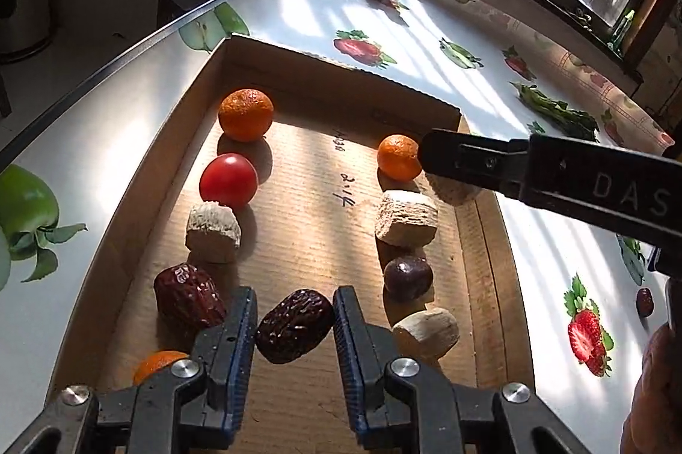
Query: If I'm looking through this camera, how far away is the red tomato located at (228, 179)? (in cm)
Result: roughly 18.6cm
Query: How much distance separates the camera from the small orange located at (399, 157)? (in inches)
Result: roughly 9.4in
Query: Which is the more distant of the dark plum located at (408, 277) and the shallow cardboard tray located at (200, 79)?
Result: the shallow cardboard tray
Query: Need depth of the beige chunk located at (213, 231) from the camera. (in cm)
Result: roughly 16.4cm
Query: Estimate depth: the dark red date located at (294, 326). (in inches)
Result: roughly 4.3in
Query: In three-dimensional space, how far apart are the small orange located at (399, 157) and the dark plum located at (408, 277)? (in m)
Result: roughly 0.089m
